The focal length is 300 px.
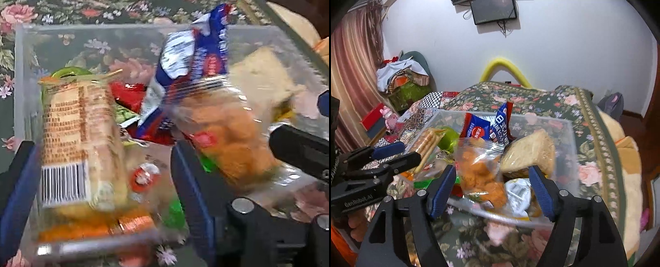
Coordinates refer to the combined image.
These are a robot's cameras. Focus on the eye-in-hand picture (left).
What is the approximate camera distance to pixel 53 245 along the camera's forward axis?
4.79 inches

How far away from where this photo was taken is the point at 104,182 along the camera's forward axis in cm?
13.3

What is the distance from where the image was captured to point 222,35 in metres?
0.205

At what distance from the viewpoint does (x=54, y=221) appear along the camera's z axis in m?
0.128

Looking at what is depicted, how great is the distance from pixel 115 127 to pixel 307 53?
14.30 inches

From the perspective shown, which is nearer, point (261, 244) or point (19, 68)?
point (261, 244)

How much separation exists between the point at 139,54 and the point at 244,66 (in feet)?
0.301

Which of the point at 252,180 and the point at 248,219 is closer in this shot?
the point at 248,219

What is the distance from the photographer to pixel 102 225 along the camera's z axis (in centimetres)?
13.3

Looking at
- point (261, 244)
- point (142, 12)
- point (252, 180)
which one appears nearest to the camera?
point (261, 244)

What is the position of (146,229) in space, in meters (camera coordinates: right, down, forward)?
(-0.007, 0.046, 0.138)

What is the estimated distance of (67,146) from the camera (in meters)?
0.140

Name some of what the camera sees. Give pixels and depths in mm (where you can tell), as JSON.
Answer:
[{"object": "clear plastic bin", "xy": [29, 49]}, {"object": "barcode", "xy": [65, 183], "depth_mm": 131}]

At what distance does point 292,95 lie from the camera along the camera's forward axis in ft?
0.733

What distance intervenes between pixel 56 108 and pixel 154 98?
73mm

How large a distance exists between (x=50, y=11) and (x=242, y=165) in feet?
0.882

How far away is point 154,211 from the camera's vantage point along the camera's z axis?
146mm

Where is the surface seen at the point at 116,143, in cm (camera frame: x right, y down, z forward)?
(-2.3, 0.5, 14.8)
